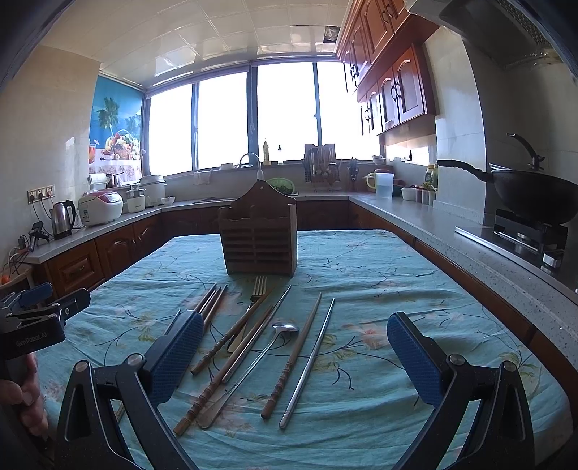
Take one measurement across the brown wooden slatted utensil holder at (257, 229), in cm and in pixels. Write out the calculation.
Real span ≈ 19.1 cm
Edge pixels: (257, 181), (257, 273)
Span in the image = 273 − 181 = 92 px
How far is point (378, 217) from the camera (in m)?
0.89
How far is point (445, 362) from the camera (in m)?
0.06
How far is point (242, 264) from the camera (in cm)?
44.0
